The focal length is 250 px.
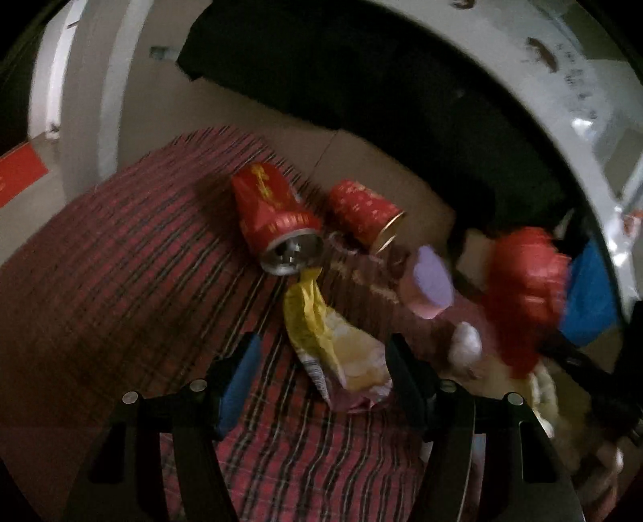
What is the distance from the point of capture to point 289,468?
11.0 centimetres

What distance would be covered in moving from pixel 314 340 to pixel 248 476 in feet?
0.306

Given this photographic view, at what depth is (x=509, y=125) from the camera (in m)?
0.201

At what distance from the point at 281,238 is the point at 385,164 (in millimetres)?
217

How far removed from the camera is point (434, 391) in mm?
71

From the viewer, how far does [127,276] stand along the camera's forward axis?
0.134 meters

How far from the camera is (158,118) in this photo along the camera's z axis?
324 mm

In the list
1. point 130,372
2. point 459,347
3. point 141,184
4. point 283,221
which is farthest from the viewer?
point 459,347

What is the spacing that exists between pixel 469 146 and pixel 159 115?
513 millimetres

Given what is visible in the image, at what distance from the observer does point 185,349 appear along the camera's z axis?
0.129 meters

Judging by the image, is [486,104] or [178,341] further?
[486,104]

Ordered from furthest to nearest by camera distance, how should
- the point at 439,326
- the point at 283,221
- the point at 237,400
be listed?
the point at 439,326
the point at 283,221
the point at 237,400

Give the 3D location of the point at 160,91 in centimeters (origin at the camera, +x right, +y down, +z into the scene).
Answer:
(-29.7, -33.2, 28.9)

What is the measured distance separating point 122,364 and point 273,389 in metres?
0.096

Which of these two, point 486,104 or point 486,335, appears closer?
point 486,104

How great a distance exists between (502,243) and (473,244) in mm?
224

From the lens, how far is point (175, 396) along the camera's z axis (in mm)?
68

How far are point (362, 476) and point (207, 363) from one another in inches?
4.95

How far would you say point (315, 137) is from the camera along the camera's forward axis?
0.304 meters

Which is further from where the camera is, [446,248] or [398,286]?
[446,248]

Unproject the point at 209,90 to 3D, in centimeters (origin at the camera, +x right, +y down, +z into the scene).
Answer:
(-17.8, -28.5, 28.3)

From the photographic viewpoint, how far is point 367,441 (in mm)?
141

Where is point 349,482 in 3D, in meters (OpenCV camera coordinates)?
(0.017, 0.136, 0.116)
